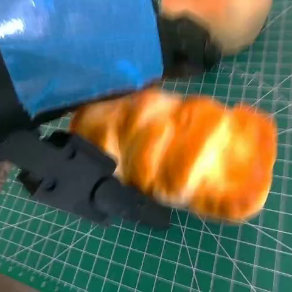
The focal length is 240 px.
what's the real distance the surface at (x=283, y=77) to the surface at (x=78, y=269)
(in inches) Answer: 10
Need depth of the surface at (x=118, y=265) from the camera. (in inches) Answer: 8
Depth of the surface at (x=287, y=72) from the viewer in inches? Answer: 8
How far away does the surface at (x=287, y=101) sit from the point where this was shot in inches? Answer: 8
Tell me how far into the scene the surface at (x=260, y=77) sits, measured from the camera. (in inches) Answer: 8
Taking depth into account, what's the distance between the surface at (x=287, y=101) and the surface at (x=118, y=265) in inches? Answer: 8
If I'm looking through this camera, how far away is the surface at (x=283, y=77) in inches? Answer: 8
